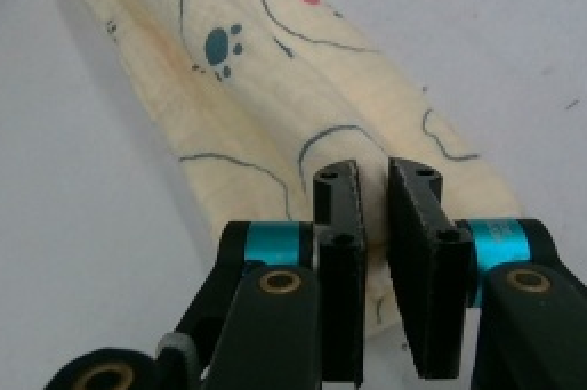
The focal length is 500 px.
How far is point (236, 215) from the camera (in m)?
0.152
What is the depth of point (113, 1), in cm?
22.0
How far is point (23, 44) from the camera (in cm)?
24.1
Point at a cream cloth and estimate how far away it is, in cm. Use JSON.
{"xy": [277, 99], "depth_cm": 15.4}
